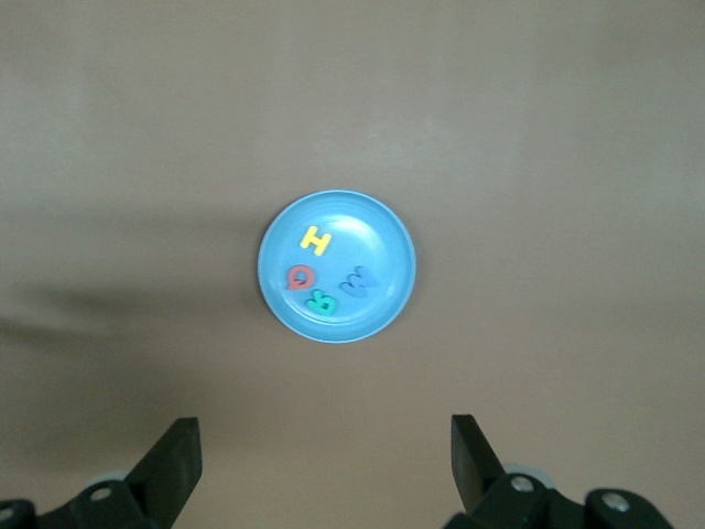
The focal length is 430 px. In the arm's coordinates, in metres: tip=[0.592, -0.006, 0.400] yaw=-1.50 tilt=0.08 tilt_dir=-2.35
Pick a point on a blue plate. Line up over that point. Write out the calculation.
Blue plate: pixel (336, 265)
Spot straight below the gripper: (327, 258)
Offset right in the picture ~ 0.012 m
Offset up in the picture ~ -0.009 m
Picture right, in the arm's axes = (cos(yaw), sin(yaw)) = (cos(-1.50), sin(-1.50)) = (0.071, -0.997)
Picture up, in the arm's axes = (-sin(yaw), cos(yaw)) = (0.997, 0.071)
Move = offset right * picture right + offset up * picture up = 0.012 * (0.071, -0.997) + (-0.009) * (0.997, 0.071) = (-0.008, -0.013) m
New position = tip + move = (0.592, -0.006) + (-0.008, -0.013) = (0.584, -0.019) m
Length of the move = sqrt((-0.008)**2 + (-0.013)**2) = 0.015 m
Lined up before moving (within 0.02 m)? 0.015 < 0.02, so yes
